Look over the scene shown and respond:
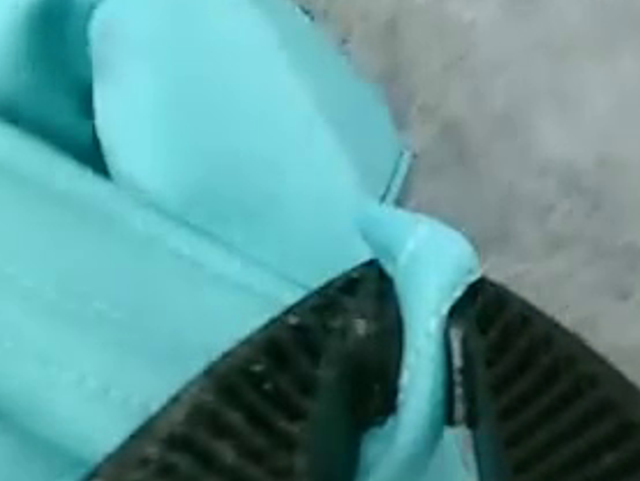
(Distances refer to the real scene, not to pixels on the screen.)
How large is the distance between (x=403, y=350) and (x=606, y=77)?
0.350ft

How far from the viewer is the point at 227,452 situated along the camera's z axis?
0.105 metres

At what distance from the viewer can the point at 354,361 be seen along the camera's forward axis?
12.2 centimetres

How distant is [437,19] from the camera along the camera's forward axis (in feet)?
0.681

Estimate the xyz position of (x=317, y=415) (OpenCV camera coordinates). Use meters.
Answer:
(0.000, 0.018, 0.109)

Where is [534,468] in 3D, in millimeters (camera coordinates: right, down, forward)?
(20, 22, 100)

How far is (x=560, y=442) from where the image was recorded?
10.2 cm

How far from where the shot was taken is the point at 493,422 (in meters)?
0.108

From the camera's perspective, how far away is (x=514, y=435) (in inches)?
4.13

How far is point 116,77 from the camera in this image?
0.529 ft

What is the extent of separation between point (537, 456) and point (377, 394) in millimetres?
31

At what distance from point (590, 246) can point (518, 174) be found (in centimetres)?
2.0

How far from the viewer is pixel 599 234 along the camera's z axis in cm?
20.6

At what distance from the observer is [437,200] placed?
7.86 inches

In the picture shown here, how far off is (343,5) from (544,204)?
5.6 centimetres

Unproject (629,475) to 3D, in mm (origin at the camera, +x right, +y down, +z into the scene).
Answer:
(29, 22, 96)
